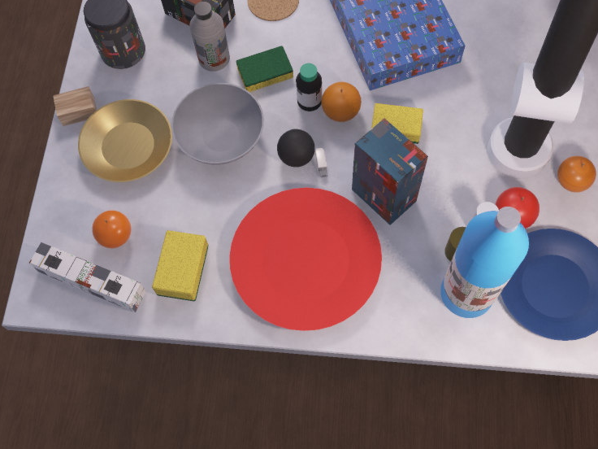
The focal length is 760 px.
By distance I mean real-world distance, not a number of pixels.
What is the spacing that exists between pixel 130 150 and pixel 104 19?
0.755ft

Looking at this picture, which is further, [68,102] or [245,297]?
[68,102]

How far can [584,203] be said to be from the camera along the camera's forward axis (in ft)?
4.301

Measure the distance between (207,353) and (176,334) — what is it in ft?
3.166

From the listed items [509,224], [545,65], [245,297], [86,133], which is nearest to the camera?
[509,224]

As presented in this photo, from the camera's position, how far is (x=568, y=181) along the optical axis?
128.3cm

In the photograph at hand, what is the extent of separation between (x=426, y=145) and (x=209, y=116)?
39.9cm

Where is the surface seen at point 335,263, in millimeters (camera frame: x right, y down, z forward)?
(61, 65, 1280)

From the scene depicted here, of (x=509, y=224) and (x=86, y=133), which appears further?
(x=86, y=133)

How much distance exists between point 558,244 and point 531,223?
0.207 ft

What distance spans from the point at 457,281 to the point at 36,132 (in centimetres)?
178.9

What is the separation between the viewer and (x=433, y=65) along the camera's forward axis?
140.7cm

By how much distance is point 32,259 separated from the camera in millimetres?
1256

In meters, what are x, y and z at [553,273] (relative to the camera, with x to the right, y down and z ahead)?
(0.421, 0.081, 1.259)

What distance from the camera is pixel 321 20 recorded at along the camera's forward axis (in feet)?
4.853

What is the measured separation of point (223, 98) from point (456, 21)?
18.68 inches

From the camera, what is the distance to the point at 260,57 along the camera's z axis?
1.420 meters

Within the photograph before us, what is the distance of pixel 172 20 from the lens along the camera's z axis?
1491 millimetres

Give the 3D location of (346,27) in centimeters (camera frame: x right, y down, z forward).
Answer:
(8.9, -37.0, 143.2)

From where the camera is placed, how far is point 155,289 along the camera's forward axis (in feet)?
4.071

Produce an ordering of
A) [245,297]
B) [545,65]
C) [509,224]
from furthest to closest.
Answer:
1. [245,297]
2. [545,65]
3. [509,224]

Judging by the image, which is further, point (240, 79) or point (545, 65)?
point (240, 79)

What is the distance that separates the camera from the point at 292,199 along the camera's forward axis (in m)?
1.316
